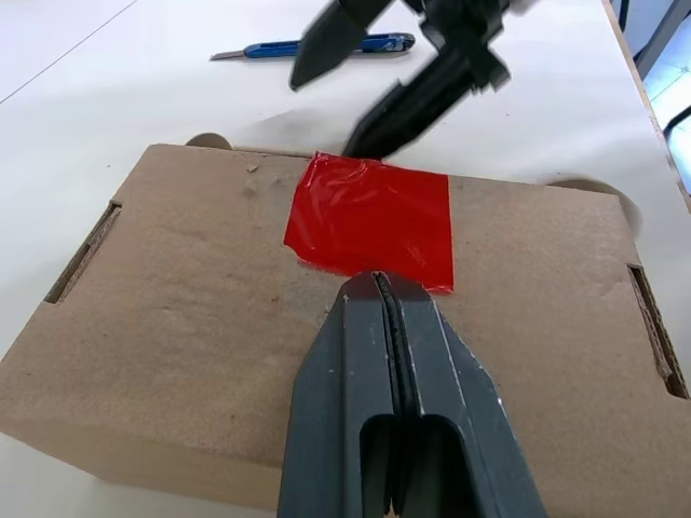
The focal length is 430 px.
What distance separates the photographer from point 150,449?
0.286 ft

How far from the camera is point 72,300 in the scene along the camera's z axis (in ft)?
0.330

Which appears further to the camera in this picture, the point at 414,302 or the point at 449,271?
the point at 449,271

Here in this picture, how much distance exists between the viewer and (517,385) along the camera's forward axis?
9.2cm

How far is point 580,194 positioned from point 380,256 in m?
0.068

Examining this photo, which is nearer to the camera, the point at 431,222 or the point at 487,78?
the point at 431,222

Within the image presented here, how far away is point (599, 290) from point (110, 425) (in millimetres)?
117

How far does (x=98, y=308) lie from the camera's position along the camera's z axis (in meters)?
0.099

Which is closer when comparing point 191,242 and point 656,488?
point 656,488

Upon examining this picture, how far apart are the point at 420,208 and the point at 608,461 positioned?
73 mm

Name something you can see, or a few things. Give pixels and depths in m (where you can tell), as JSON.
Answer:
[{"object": "tape", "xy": [369, 221], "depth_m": 0.119}, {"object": "blue cutter", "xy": [276, 50]}]

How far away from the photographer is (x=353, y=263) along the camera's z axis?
110mm

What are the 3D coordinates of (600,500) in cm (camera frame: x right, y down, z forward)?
(4.8, 4.5, 7.8)

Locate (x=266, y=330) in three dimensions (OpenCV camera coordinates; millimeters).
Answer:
(-18, 16, 96)

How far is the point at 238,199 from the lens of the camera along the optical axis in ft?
0.403

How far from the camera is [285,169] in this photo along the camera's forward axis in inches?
5.17

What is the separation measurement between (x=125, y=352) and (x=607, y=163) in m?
0.265

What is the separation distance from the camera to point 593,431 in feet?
0.281
